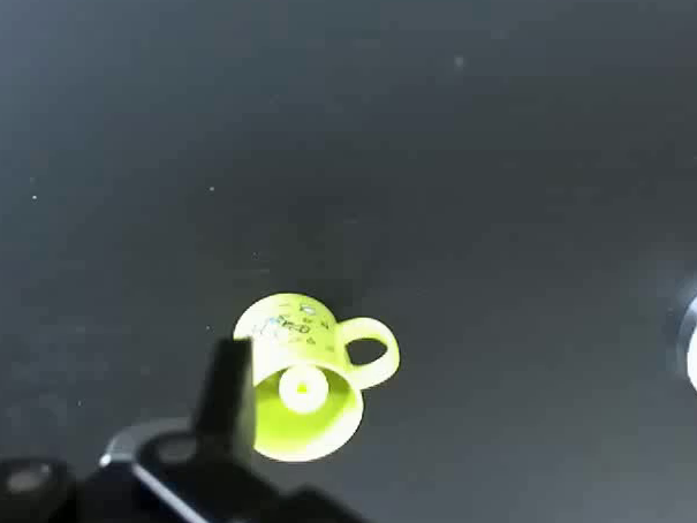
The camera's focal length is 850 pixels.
what's the real distance point (497, 80) to point (604, 8)
In m, please. Roughly is fine. -> 0.09
Depth to point (28, 127), please. In m, please. Roughly is fine. -> 0.56
Need the closer of point (604, 8) and point (505, 285) to the camera. -> point (604, 8)
Say the depth of point (695, 391). In m, please. Roughly is fine. -> 0.77
How far off is point (643, 357) from whoever took this picture? In m, please. Roughly is fine. -> 0.74
I want to know how far point (497, 80) is from the camera. In m, please. Roughly is fine. -> 0.60
the depth at point (583, 93)? In m, please. Roughly is fine. -> 0.62
